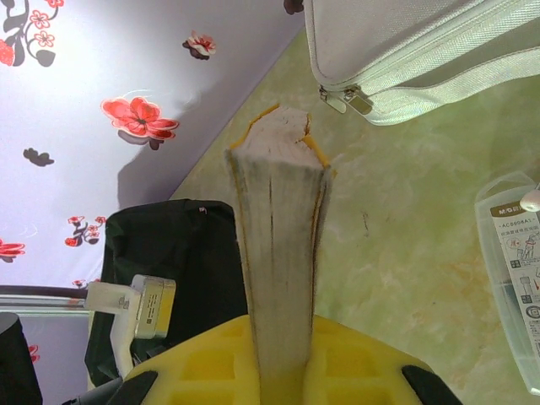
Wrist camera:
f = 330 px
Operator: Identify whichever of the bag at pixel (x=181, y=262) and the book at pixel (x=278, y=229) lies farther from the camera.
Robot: the bag
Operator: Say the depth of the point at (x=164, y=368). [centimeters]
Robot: 6.5 cm
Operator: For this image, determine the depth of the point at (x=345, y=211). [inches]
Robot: 13.4 in
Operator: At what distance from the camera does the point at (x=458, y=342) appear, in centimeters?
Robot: 24.2 cm
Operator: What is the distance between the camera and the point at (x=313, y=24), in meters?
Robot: 0.302 m
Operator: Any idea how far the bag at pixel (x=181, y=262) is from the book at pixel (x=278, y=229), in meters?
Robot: 0.386 m
